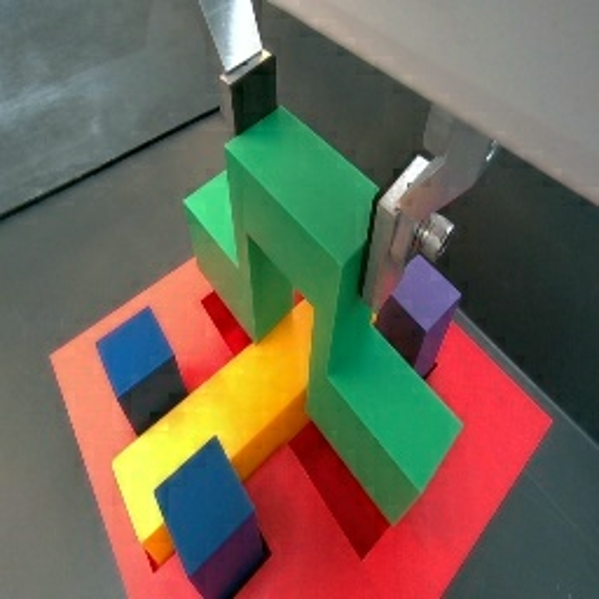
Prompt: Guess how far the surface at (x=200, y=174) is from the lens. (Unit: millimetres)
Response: 423 mm.

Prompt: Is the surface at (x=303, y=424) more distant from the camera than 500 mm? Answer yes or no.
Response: No.

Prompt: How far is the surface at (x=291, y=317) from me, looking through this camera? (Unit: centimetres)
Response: 22.1 cm.

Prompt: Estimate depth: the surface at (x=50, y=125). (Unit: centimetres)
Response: 40.2 cm.

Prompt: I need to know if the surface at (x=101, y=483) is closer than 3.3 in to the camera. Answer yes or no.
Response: No.

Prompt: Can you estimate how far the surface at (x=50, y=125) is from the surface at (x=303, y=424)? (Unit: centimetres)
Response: 38.7 cm.

